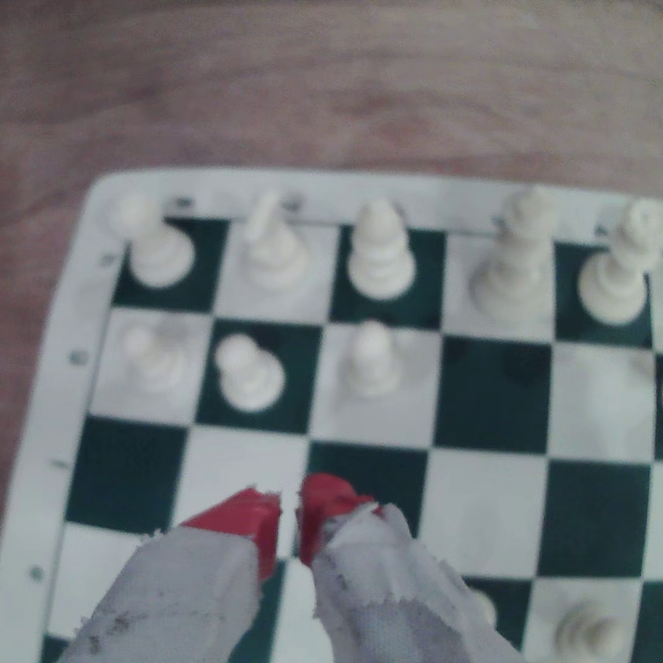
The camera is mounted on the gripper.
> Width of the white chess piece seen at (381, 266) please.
0.018 metres.
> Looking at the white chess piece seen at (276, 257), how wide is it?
0.019 metres.
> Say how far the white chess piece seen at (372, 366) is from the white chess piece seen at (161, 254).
0.082 metres.
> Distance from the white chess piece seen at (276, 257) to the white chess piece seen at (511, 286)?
0.077 metres.
